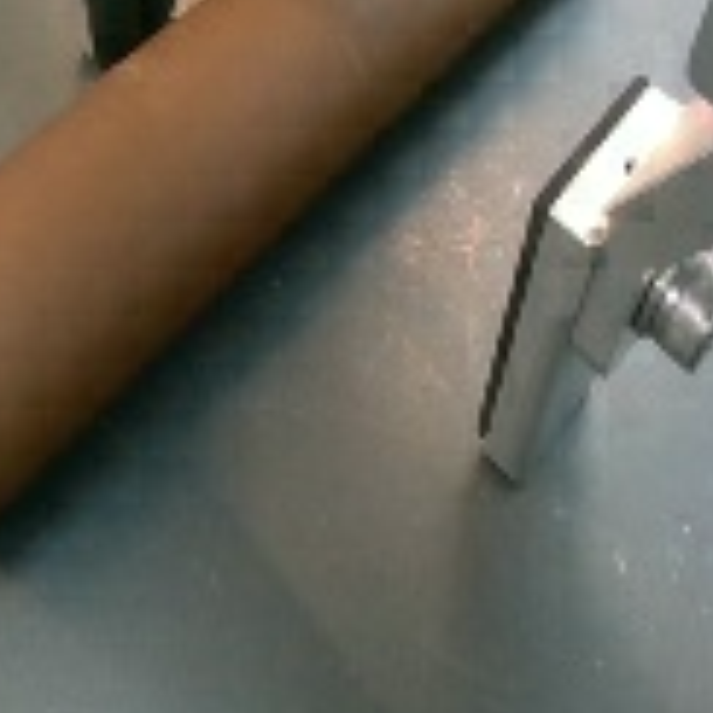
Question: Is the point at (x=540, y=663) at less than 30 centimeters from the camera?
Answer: Yes

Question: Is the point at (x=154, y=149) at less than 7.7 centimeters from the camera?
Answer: No

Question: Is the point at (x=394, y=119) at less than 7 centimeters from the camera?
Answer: No

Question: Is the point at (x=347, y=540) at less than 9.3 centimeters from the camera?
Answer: No

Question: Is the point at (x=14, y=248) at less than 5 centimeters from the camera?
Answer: No

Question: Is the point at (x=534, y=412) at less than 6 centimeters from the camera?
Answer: No

